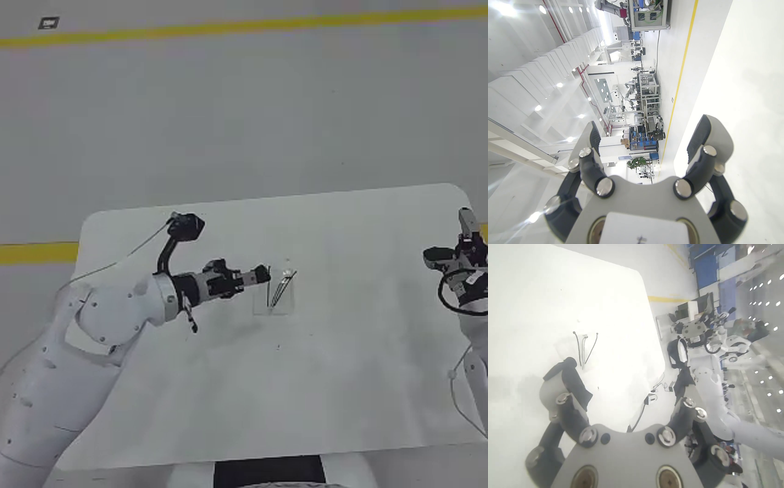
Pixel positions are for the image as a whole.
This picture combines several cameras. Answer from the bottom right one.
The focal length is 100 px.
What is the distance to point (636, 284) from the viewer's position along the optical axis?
524 millimetres

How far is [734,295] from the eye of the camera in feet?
14.092

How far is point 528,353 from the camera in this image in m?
0.217

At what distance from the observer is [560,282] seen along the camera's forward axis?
269 millimetres

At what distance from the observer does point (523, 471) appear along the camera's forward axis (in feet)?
0.655

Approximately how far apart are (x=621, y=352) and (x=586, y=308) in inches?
7.48

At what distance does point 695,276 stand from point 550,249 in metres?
6.486

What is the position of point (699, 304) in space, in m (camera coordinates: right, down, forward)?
(1.587, -1.407, 2.378)

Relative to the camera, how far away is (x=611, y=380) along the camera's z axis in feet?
1.222

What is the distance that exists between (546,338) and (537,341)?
19mm

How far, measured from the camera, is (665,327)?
2369 millimetres

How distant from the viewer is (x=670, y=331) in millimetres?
2582

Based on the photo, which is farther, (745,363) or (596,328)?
(745,363)

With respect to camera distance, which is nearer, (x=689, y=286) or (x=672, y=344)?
(x=672, y=344)

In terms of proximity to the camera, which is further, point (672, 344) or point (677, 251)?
point (677, 251)

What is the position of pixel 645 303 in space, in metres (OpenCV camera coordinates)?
(0.088, -0.352, 0.584)

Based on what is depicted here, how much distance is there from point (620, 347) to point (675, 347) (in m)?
2.105
